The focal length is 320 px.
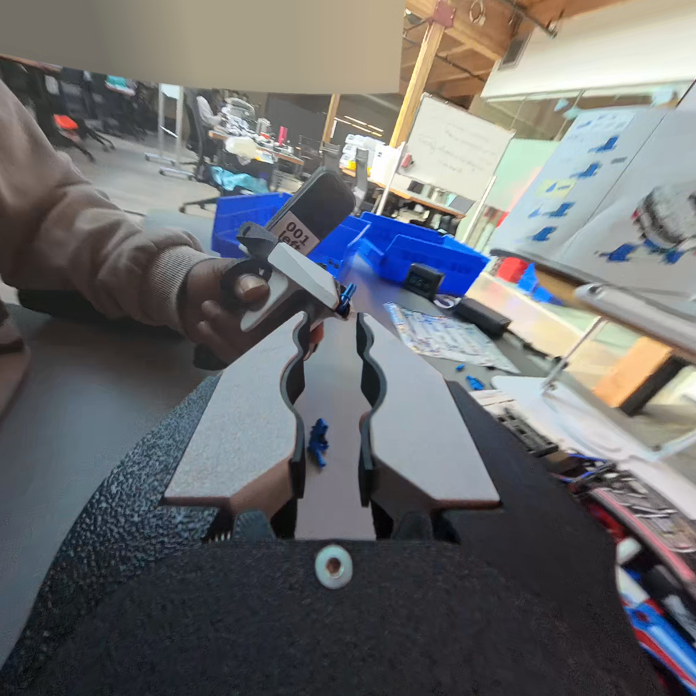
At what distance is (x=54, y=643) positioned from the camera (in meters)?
0.044

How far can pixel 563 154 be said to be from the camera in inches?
15.48

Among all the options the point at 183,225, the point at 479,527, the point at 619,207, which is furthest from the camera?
the point at 183,225

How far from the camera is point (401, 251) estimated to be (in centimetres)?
70.5

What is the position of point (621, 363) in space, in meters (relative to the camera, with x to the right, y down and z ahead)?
(1.839, 0.102, 2.228)

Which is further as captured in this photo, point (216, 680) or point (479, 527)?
point (479, 527)

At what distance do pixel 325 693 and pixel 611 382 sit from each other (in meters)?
2.879

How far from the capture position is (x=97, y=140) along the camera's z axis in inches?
168.62

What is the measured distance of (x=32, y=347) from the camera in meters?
0.255

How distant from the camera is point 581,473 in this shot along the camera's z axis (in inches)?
10.82

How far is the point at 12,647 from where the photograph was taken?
0.412ft

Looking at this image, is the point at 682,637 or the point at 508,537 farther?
the point at 682,637

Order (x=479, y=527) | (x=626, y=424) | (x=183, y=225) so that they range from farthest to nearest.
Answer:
1. (x=183, y=225)
2. (x=626, y=424)
3. (x=479, y=527)

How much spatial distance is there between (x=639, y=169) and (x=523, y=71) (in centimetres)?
620.5

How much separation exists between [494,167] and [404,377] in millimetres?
3564

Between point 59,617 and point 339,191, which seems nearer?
point 59,617

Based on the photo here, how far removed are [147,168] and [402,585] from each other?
5205mm

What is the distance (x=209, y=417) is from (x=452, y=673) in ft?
0.217

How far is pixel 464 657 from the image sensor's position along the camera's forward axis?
0.042m

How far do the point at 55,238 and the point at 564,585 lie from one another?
0.393 m

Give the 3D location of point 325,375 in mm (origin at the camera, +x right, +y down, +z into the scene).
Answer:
(-26, 30, 353)

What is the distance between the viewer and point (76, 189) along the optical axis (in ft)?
0.942

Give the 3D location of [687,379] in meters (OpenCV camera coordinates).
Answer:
(3.056, 0.286, 3.007)
